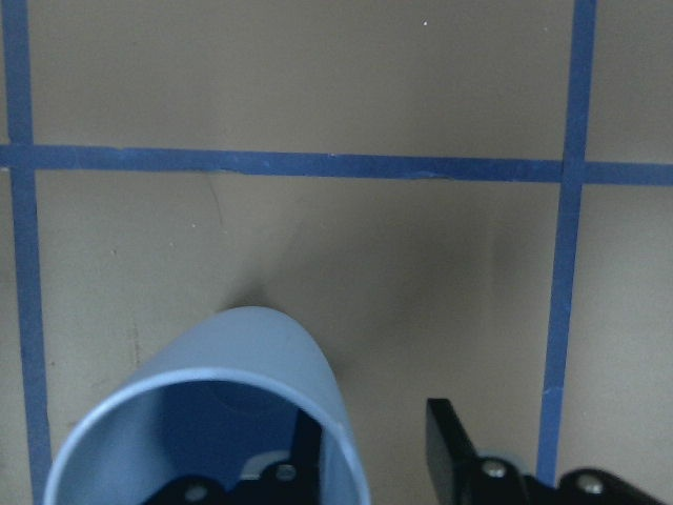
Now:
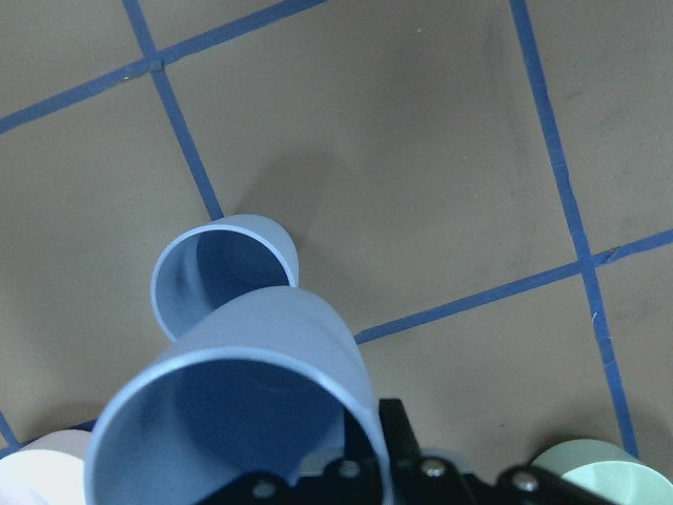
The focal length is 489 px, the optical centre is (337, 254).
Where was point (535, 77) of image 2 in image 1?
[29, 383]
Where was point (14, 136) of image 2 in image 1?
out of view
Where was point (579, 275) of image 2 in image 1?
out of view
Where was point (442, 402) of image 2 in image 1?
out of view
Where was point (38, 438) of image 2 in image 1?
out of view
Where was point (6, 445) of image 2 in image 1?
out of view
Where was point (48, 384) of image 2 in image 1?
out of view
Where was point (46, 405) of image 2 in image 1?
out of view
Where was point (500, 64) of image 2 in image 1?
out of view
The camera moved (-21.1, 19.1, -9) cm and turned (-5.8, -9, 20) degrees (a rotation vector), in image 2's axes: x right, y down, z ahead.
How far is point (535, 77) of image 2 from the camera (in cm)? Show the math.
Same point in image 1: (29, 383)
Lens distortion: small
With the camera's turn undone = (29, 383) rotated by (5.8, 9, -20) degrees = (180, 400)
Parallax in x = 180 - 535 = -355 px
Pixels from centre = 180 - 337 = -157 px
Depth = (focal length * move right - pixels from centre * move ahead) / parallax = (489 * (-21.1) - (-157) * (-9)) / (-355) = (-10317.9 - 1413) / (-355) = -11730.9 / (-355) = 33.0 cm
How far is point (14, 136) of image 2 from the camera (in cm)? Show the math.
Same point in image 1: out of view, so can't triangulate
Estimated depth: about 34.5 cm
